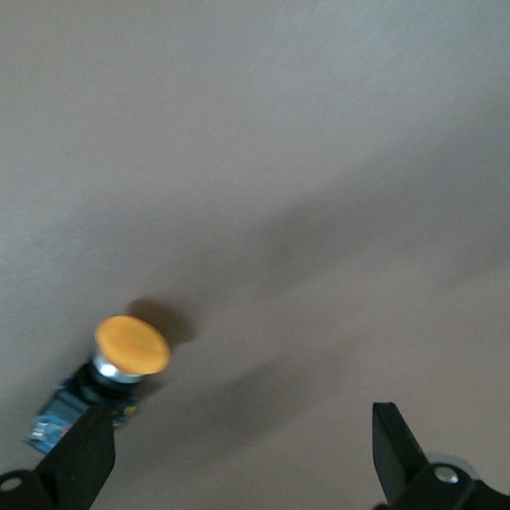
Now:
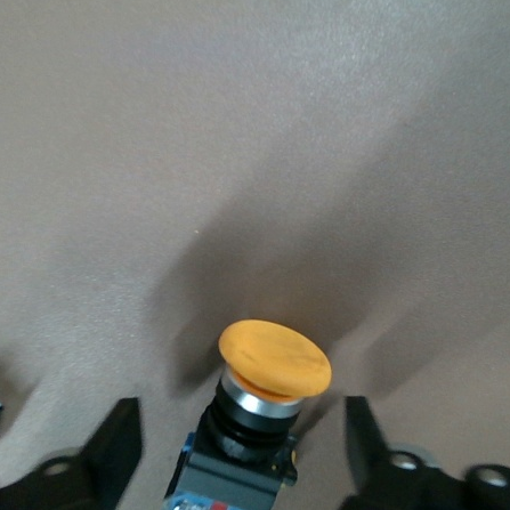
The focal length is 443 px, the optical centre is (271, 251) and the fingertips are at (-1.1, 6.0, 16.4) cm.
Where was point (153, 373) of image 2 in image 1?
[52, 331]
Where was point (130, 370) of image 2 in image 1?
[37, 326]
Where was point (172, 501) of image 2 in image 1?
[39, 418]
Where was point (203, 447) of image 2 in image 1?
[71, 389]
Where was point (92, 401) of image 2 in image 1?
[4, 340]
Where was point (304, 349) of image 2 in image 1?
[152, 345]
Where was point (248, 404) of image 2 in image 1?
[106, 371]
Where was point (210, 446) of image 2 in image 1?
[75, 390]
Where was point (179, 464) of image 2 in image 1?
[51, 397]
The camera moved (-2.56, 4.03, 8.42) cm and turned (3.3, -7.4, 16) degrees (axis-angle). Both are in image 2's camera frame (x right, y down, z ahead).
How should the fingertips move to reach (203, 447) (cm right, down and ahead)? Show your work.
In image 1: (71, 389)
Lens distortion: small
Without the rotation = (71, 389) rotated by (-3.3, 7.4, -16) degrees = (179, 452)
Parallax in x = 179 - 203 = -24 px
Pixels from centre = 179 - 271 = -92 px
Depth = (focal length · move right - pixels from centre · move ahead) / parallax = (443 · (-2.56) - (-92) · 8.42) / (-24) = (-1134.08 - (-774.64)) / (-24) = -359.44 / (-24) = 15.0 cm
Right of the camera = (x - centre x) · depth / focal length = (203 - 271) · 15.0 / 443 = -2.3 cm
Down from the camera = (y - centre y) · depth / focal length = (447 - 251) · 15.0 / 443 = 6.6 cm
From the fingertips = (right, down, depth) - fingertips = (-2.3, 6.6, 15.0) - (-1.1, 6.0, 16.4) = (-1.2, 0.6, -1.4) cm
Would the fingertips close on that exact spot? yes
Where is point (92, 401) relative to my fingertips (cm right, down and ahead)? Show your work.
In image 1: (4, 340)
Lens distortion: small, but the point shifts too little to triangulate reliably
Depth by eye ≈ 17.3 cm
Right of the camera = (x - centre x) · depth / focal length = (92 - 271) · 17.3 / 443 = -7.0 cm
Down from the camera = (y - centre y) · depth / focal length = (401 - 251) · 17.3 / 443 = 5.9 cm
From the fingertips = (right, down, depth) - fingertips = (-7.0, 5.9, 17.3) - (-1.1, 6.0, 16.4) = (-5.9, -0.1, 0.9) cm
Would the fingertips close on that exact spot? no
